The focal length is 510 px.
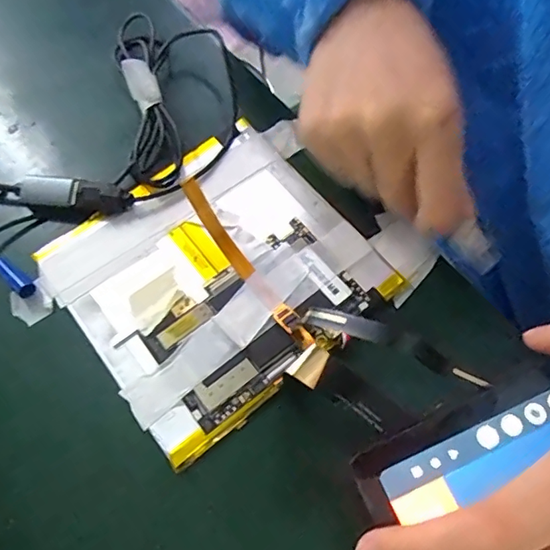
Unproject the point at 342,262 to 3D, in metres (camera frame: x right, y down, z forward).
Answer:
(0.032, -0.006, 0.239)

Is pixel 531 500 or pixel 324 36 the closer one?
pixel 531 500

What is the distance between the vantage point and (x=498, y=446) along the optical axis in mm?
185

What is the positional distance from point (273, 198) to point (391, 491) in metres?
0.145

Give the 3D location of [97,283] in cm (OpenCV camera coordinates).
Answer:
(-8.4, 0.4, 24.2)

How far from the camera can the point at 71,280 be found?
0.797ft

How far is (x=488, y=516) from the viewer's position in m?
0.149

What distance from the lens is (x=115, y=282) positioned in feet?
0.793

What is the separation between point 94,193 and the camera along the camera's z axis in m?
0.253

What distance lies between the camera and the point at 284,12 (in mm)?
239

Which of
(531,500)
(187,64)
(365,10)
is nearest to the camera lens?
(531,500)

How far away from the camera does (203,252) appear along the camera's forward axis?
247 millimetres

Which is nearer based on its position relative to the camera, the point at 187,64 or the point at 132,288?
the point at 132,288

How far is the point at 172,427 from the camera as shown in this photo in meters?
0.214

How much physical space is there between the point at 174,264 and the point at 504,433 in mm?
158

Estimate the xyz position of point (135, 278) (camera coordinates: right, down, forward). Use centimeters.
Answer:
(-6.6, 0.2, 24.3)

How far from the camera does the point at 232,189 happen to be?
10.18 inches

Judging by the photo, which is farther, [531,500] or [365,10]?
[365,10]

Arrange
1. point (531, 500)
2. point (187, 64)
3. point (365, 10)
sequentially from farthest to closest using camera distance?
point (187, 64) > point (365, 10) > point (531, 500)

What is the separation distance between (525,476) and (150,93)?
0.245 metres

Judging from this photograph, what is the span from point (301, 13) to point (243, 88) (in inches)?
2.58
